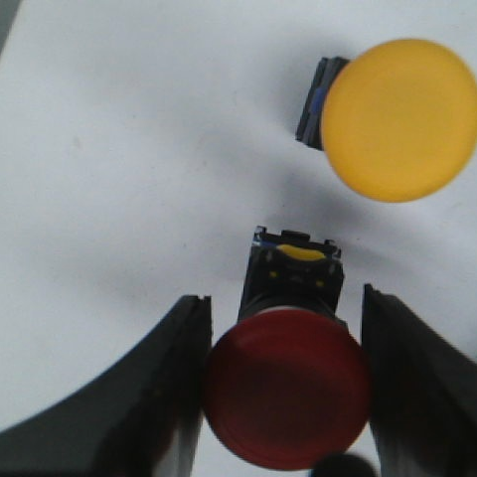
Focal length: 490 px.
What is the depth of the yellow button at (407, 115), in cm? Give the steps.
Actual span ≈ 3.7 cm
Edge pixels: (332, 166), (471, 74)
Span in the image = √((471 - 332)² + (166 - 74)²) = 167 px
Distance = focal length × actual span / span in the image = 490 × 3.7 / 167 = 10.9 cm
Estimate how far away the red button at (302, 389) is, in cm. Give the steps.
Actual span ≈ 3.7 cm
Edge pixels: (204, 389), (370, 389)
Span in the image = 370 - 204 = 166 px
Distance = focal length × actual span / span in the image = 490 × 3.7 / 166 = 10.9 cm
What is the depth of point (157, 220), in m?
0.195
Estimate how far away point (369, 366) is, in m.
0.113
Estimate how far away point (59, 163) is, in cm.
18.8
